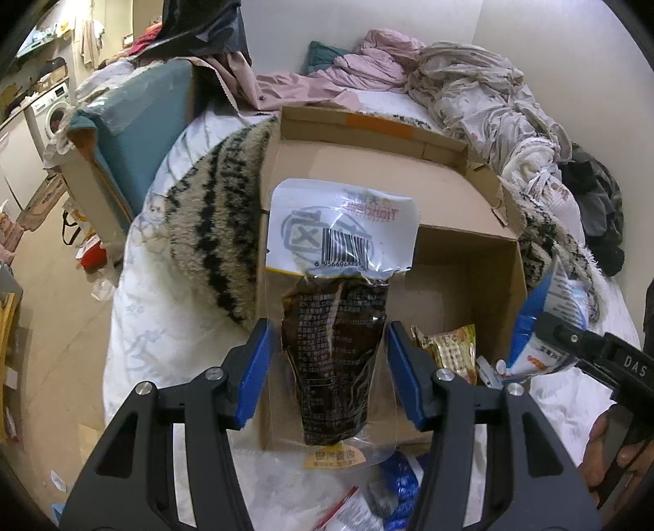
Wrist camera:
> Of the two, the yellow snack packet at pixel (449, 347) and the teal-topped box at pixel (135, 134), which one is farther back?
When the yellow snack packet at pixel (449, 347) and the teal-topped box at pixel (135, 134) are compared by camera distance, the farther is the teal-topped box.
> Of pixel (149, 398) and the open cardboard box at pixel (461, 196), which has the smaller depth?
In the comparison between pixel (149, 398) and the open cardboard box at pixel (461, 196), the closer to the camera is pixel (149, 398).
> From pixel (363, 251), how far is the yellow snack packet at pixel (449, 347)?
Pixel (363, 251) and the yellow snack packet at pixel (449, 347) sit about 7.9 inches from each other.
> Please tell me the depth of pixel (416, 354) as seen from the camera.
By my estimate, pixel (416, 354) is 3.4 inches from the camera.
> Can you tell me which is farther away, pixel (271, 187) or pixel (343, 407)?
Of pixel (271, 187) and pixel (343, 407), the camera is farther from pixel (271, 187).
> What distance is pixel (363, 251) from the camera at?
Measured from the camera, pixel (363, 251) is 4.2 inches away.
> Say the depth of pixel (225, 168).
The depth at pixel (225, 168) is 10.3 inches.
> Find the distance between pixel (279, 253) and the camera.
From the viewpoint of this photo, pixel (279, 253) is 4.0 inches away.
